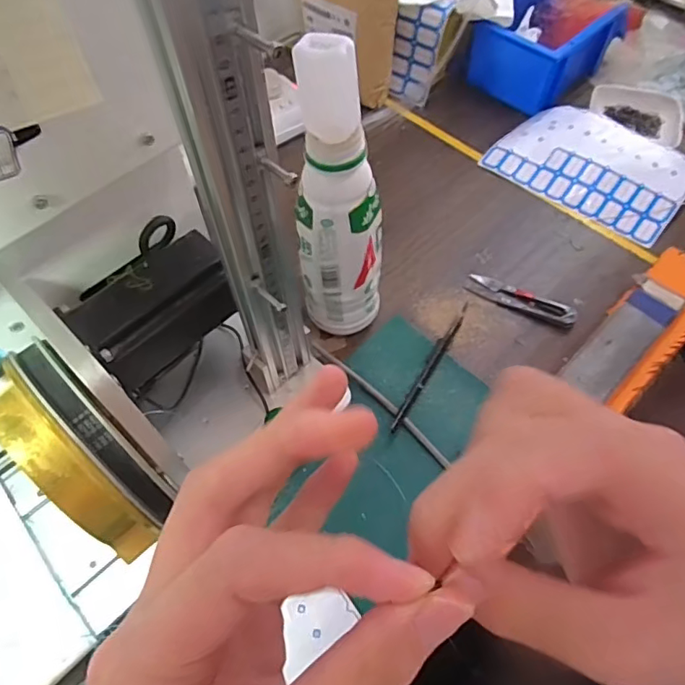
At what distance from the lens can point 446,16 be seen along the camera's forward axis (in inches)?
24.11

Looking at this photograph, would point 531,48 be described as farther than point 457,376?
Yes

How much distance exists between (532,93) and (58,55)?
1.751ft

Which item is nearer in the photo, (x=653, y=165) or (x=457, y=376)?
(x=457, y=376)

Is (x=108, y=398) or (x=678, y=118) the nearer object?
(x=108, y=398)

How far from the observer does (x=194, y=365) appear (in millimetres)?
455

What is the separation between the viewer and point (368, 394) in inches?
18.07

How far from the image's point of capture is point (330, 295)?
0.442 m

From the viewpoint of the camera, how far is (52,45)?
0.250m

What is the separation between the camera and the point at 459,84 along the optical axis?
2.225 ft

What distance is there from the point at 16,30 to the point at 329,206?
7.48 inches

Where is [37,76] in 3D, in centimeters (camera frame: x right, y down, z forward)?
(-14.2, -12.2, 25.4)

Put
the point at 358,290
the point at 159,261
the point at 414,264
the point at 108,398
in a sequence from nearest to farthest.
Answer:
the point at 108,398, the point at 159,261, the point at 358,290, the point at 414,264

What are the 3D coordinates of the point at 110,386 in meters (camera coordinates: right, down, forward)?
(-0.104, 0.021, 0.239)

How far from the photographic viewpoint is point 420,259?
0.542 meters

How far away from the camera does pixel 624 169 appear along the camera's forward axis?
582 mm

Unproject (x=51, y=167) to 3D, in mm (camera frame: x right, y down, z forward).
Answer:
(-152, -90, 284)

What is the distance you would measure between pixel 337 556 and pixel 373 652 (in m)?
0.025

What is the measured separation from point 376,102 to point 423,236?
19.5 cm

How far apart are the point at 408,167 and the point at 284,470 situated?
0.514 metres

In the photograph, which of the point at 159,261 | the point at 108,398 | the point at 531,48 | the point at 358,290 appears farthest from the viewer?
the point at 531,48

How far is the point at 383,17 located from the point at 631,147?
0.976ft

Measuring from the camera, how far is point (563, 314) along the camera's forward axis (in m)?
0.493
